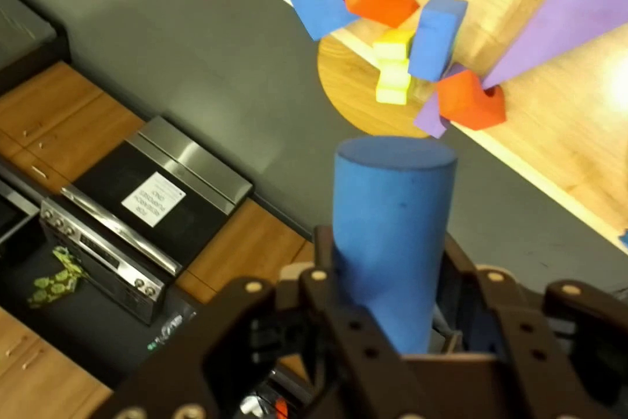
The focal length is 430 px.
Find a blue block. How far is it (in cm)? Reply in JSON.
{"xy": [394, 233], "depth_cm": 13.0}
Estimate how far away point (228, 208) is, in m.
2.686
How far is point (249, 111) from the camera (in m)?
2.290
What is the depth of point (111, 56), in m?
2.574
